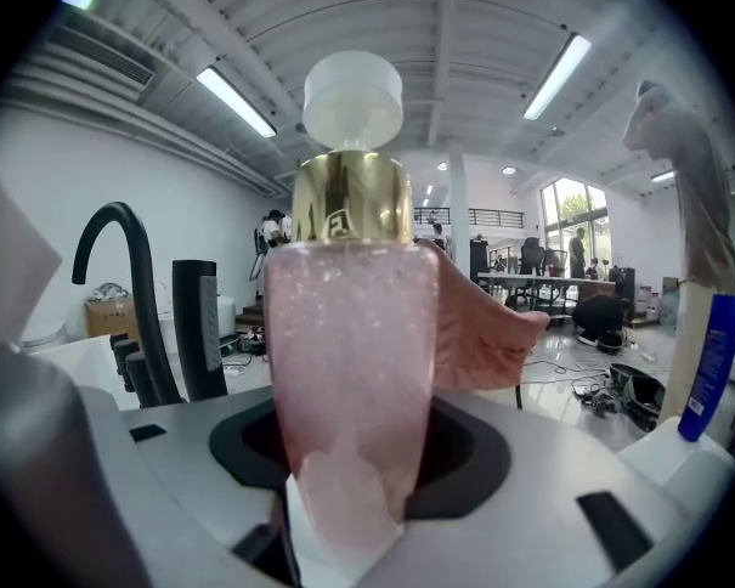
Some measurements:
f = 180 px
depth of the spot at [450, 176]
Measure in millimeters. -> 2342 mm
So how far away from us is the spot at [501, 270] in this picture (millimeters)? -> 2443 mm
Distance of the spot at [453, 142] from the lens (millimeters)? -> 2213 mm
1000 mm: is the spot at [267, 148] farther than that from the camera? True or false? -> True
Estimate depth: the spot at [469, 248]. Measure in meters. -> 2.363 m
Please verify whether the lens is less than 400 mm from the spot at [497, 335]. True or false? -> False
